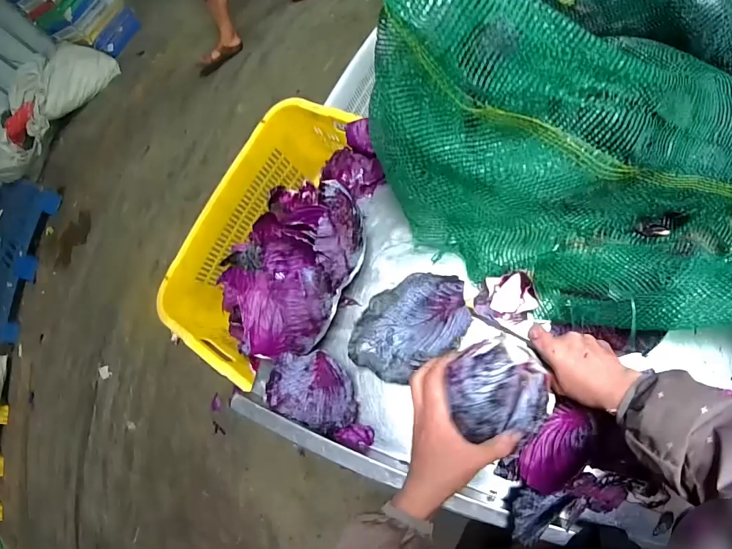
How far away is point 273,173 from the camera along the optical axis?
103.1 cm

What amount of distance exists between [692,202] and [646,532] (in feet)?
1.31

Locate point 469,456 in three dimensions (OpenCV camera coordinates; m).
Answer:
(0.086, 0.155, 0.326)

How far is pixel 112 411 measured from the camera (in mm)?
1552

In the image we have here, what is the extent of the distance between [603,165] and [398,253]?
26.9cm

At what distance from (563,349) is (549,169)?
0.585 feet

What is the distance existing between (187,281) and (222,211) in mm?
185

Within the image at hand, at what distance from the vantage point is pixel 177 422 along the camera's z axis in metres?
1.44

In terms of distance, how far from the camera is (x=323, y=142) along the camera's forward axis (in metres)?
1.08

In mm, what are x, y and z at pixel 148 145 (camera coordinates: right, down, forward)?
(-1160, -698, 1918)

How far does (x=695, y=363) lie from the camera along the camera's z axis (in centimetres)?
37.2

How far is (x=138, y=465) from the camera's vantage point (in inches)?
56.86

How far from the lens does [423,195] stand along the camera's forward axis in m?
0.43

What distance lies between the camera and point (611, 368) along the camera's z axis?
332 mm

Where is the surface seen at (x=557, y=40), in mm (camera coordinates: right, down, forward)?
(143, -197, 276)

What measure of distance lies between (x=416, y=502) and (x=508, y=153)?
0.33m

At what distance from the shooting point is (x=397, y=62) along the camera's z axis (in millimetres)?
339

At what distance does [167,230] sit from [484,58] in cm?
173.1
